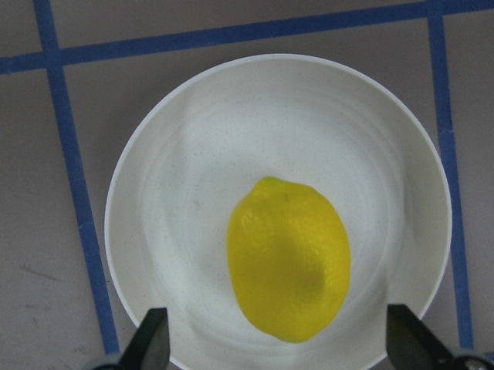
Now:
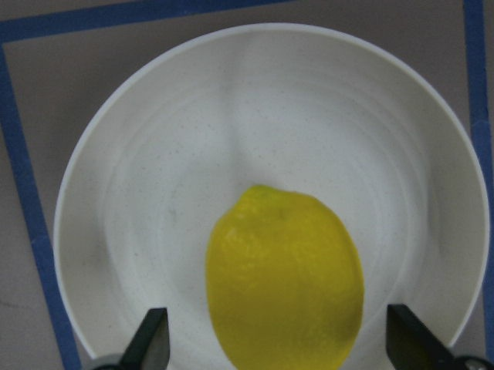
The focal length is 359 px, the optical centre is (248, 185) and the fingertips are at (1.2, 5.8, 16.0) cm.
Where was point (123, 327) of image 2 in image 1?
[155, 297]
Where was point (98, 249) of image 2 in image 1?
[136, 231]
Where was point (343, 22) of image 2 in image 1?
[334, 52]
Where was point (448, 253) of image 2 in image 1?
[420, 238]
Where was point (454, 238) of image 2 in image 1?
[425, 225]
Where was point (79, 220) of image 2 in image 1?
[123, 206]
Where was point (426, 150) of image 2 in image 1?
[401, 153]
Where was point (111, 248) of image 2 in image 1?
[146, 231]
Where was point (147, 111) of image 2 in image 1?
[179, 120]
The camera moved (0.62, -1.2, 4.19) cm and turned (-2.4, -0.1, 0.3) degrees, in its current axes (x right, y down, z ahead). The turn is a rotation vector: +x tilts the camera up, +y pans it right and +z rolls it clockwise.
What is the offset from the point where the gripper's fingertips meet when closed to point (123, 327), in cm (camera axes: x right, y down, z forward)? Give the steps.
In image 1: (155, 297)
Lens distortion: small
Without the rotation = (155, 297) rotated by (2.4, 0.1, -0.3) degrees = (157, 281)
Shift in y = 281 - 327 = -46 px
Pixels from centre = 281 - 185 = 96 px
Depth = (focal length * move down - pixels from centre * move ahead) / shift = (359 * (-1.2) - 96 * 4.19) / (-46) = (-430.8 - 402.24) / (-46) = -833.04 / (-46) = 18.1 cm
Right of the camera = (x - centre x) * depth / focal length = (123 - 248) * 18.1 / 359 = -6.3 cm
Down from the camera = (y - centre y) * depth / focal length = (327 - 185) * 18.1 / 359 = 7.2 cm
Offset = (right, down, depth) - fingertips = (-6.3, 7.2, 18.1) - (1.2, 5.8, 16.0) = (-7.5, 1.4, 2.1) cm
Between the fingers? no
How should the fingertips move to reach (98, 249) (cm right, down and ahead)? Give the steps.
In image 1: (136, 231)
Lens distortion: small
Without the rotation = (136, 231) rotated by (2.4, 0.1, -0.3) degrees = (137, 216)
Shift in x = 137 - 98 = 39 px
Pixels from centre = 137 - 248 = -111 px
Depth = (focal length * move right - pixels from centre * move ahead) / shift = (359 * 0.62 - (-111) * 4.19) / 39 = (222.58 - (-465.09)) / 39 = 687.67 / 39 = 17.6 cm
Right of the camera = (x - centre x) * depth / focal length = (98 - 248) * 17.6 / 359 = -7.4 cm
Down from the camera = (y - centre y) * depth / focal length = (249 - 185) * 17.6 / 359 = 3.1 cm
Offset = (right, down, depth) - fingertips = (-7.4, 3.1, 17.6) - (1.2, 5.8, 16.0) = (-8.6, -2.7, 1.6) cm
Between the fingers? no
